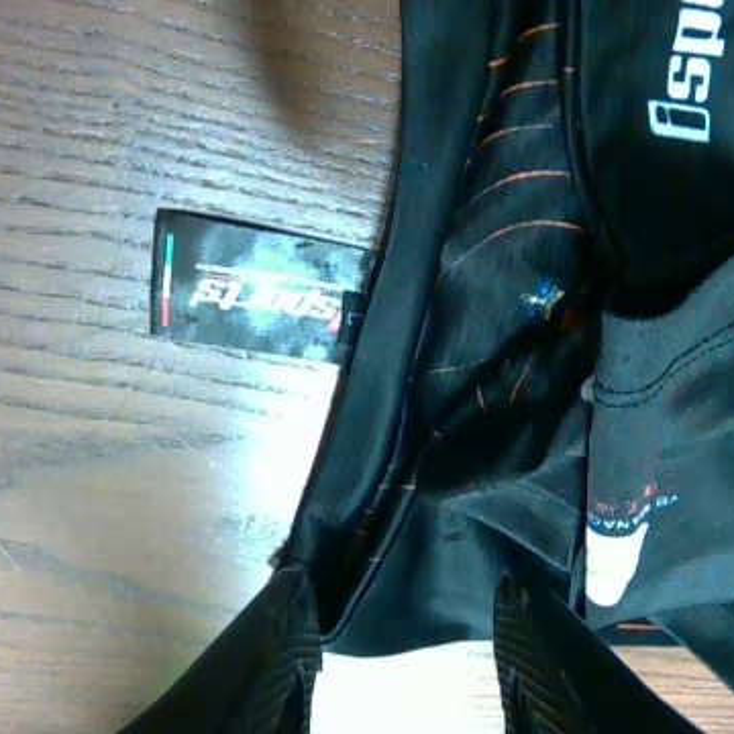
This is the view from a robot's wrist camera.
Q: Determine whether the black label is wider than 3.2 centimeters.
A: Yes
Q: How much distance separates the camera from the black label?
A: 14.8 centimeters
